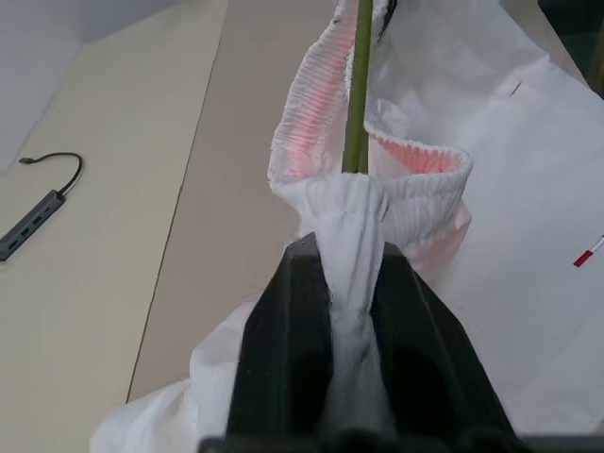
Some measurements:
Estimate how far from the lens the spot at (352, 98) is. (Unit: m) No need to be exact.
0.10m
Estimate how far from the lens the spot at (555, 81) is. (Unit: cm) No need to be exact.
27cm
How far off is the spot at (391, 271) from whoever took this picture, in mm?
69mm
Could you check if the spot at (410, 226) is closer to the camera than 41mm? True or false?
false
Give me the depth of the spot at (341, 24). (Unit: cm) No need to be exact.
14cm
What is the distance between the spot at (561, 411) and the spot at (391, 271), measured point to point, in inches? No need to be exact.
7in
